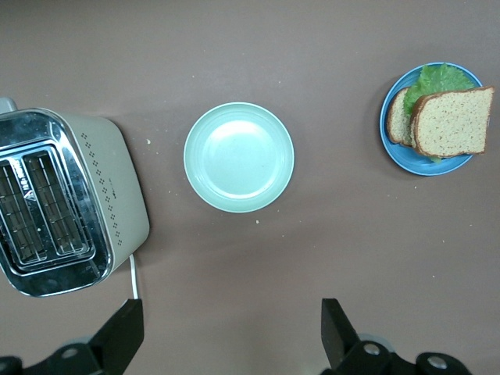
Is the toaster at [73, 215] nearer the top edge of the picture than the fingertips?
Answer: yes
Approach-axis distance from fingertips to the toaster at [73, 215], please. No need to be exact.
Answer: 0.23 m
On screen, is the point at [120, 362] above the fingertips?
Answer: no
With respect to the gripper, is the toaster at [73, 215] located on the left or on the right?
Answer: left
